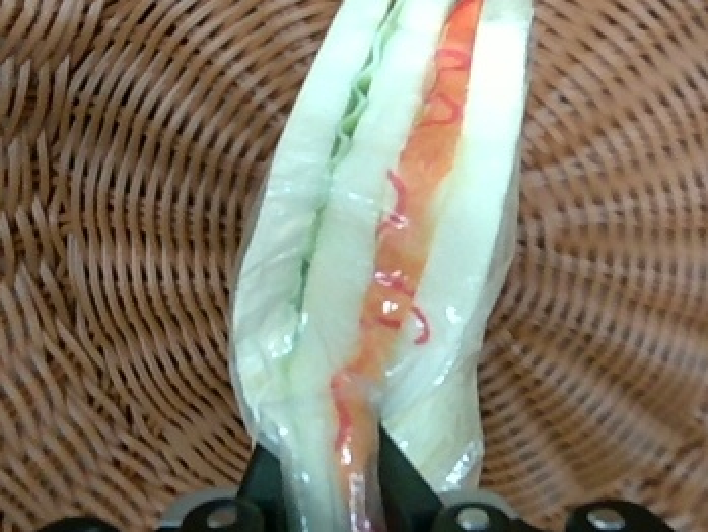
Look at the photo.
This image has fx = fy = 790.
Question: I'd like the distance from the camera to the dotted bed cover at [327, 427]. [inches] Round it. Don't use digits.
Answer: no dotted bed cover visible

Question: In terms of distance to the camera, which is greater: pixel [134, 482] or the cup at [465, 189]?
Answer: not visible

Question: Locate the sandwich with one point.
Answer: [394, 315]

